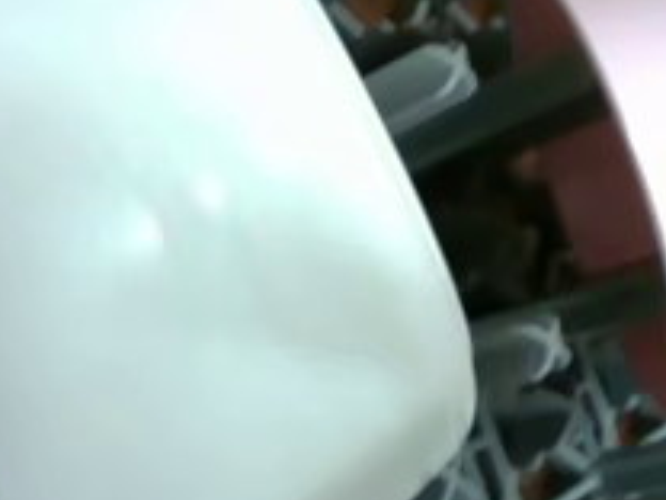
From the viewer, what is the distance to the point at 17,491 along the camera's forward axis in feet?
0.305

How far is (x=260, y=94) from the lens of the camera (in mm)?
98

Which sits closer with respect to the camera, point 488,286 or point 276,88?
point 276,88

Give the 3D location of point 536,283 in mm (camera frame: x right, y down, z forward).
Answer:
(63, 10, 318)

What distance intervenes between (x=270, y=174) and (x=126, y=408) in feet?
0.080

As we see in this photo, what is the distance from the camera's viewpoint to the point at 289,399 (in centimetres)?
10.4

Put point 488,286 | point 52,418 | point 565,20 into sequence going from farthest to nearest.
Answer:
point 488,286 > point 565,20 > point 52,418

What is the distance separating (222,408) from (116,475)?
0.011m

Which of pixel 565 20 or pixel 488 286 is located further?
pixel 488 286

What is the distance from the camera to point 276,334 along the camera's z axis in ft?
0.332

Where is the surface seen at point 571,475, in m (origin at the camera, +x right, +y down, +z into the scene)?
(0.070, 0.066, 0.301)

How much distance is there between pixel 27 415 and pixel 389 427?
3.7 cm

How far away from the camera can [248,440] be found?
103mm

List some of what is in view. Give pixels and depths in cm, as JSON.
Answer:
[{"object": "white bowl", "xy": [88, 203], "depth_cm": 9.3}]

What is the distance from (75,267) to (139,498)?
0.022 m

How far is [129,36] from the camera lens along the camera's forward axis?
0.095 m

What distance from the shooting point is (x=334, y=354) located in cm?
10.5

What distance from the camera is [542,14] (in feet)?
0.746
